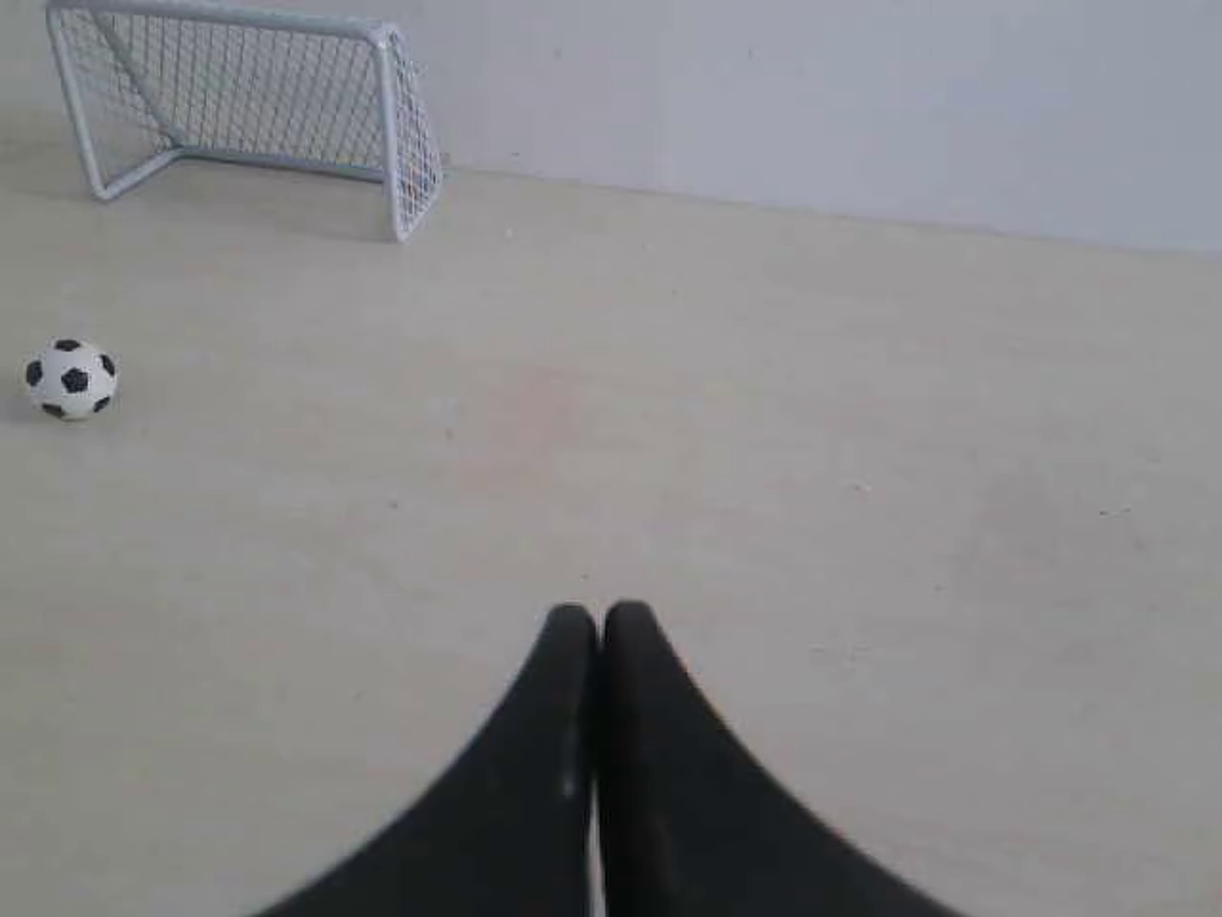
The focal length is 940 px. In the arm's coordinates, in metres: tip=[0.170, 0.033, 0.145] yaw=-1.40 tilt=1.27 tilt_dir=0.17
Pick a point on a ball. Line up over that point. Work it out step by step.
Ball: pixel (71, 379)
Spot straight below the gripper: below the image
Error right in the image ≈ -0.222 m
Error up in the image ≈ 0.255 m
Image right, in the arm's axes = (cos(yaw), sin(yaw)) = (cos(-1.40), sin(-1.40)) = (0.170, -0.985)
Image up, in the arm's axes = (-sin(yaw), cos(yaw)) = (0.985, 0.170)
Move = error right × image right + error up × image up = -0.222 × (0.170, -0.985) + 0.255 × (0.985, 0.170) = (0.213, 0.262) m
New position = tip + move = (0.170, 0.033) + (0.213, 0.262) = (0.383, 0.295) m
Length of the move = √(0.213² + 0.262²) = 0.338 m
Lined up already (within 0.02 m)? 0.338 ≥ 0.02, so no
